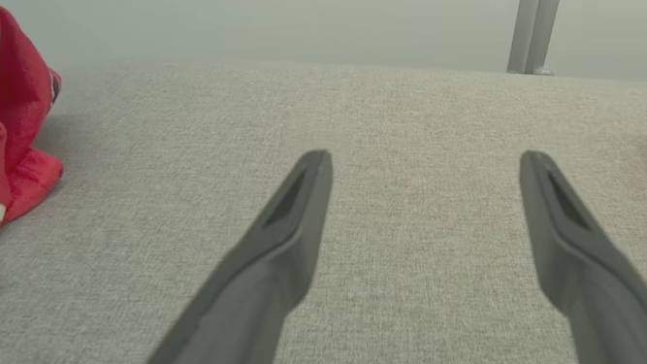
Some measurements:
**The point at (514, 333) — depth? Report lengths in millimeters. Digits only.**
217

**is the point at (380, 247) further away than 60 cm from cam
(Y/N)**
N

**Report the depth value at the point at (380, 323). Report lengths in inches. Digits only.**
9.0

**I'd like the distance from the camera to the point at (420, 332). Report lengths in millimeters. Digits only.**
223

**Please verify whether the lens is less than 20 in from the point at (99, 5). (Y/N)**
N

